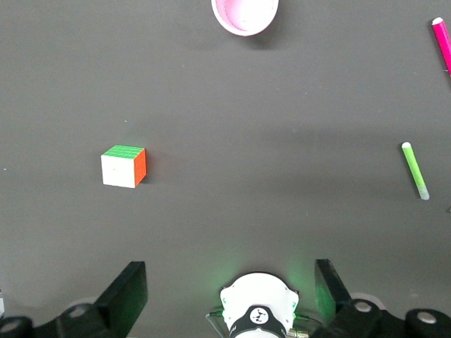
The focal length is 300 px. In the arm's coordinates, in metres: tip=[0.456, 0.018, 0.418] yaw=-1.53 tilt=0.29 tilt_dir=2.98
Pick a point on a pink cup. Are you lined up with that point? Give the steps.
Pink cup: pixel (244, 5)
Where the gripper would land: (258, 116)
Error right in the image ≈ -0.018 m
Error up in the image ≈ 0.182 m
Image right, in the arm's axes = (cos(yaw), sin(yaw)) = (cos(-1.53), sin(-1.53)) = (0.041, -0.999)
Image up, in the arm's axes = (-sin(yaw), cos(yaw)) = (0.999, 0.041)
Move = error right × image right + error up × image up = -0.018 × (0.041, -0.999) + 0.182 × (0.999, 0.041) = (0.181, 0.025) m
Target = tip + move = (0.456, 0.018) + (0.181, 0.025) = (0.637, 0.043) m
Length of the move = √(0.181² + 0.025²) = 0.183 m
Lined up (within 0.02 m)? 0.183 ≥ 0.02, so no
